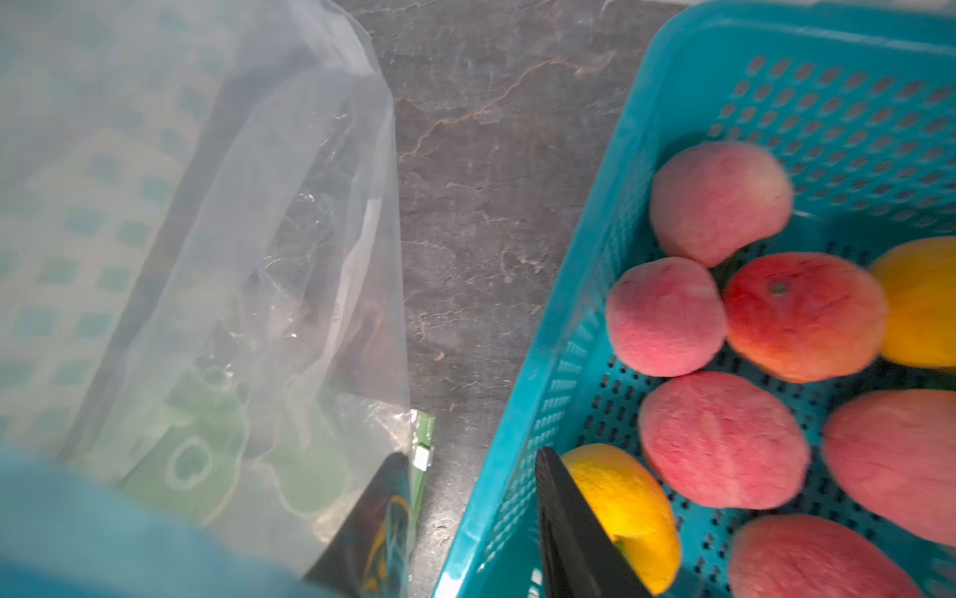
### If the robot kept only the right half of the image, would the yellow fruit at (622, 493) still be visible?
yes

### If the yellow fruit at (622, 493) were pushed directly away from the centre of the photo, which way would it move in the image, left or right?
right

